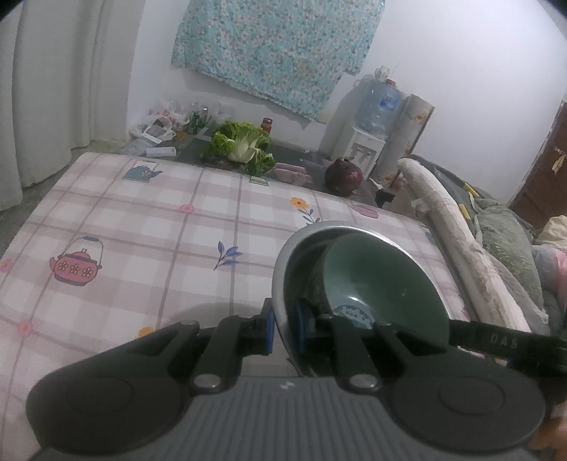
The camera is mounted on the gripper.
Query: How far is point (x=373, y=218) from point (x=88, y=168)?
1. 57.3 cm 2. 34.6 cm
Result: 1
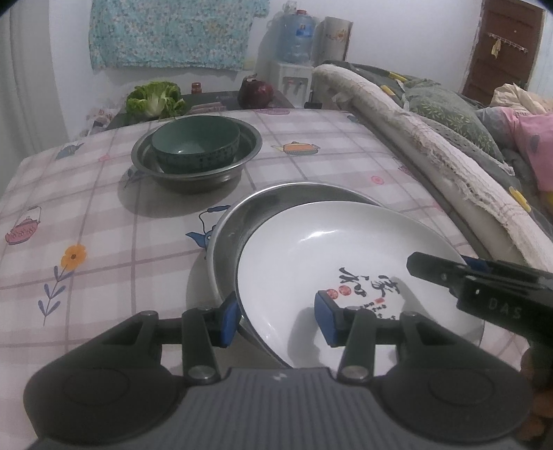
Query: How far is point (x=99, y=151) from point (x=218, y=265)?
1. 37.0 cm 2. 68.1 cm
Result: 1
